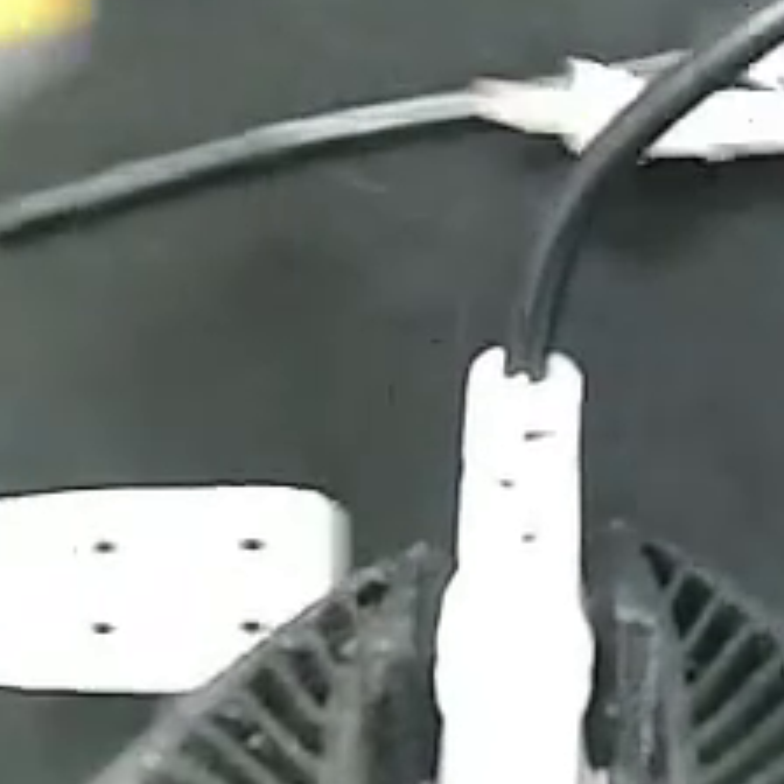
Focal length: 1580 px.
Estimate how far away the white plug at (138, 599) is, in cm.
23.3
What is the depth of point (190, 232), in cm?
26.6
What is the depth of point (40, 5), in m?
0.17
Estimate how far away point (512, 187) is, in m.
0.27
